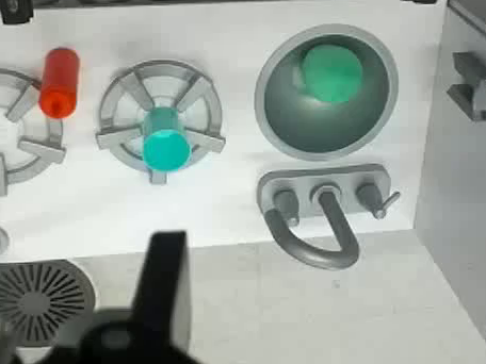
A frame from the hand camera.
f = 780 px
The estimated width of the sink at pixel (321,127) is 6.6 inches.
The z-distance from the camera to the sink at pixel (321,127) is 36.0 inches.
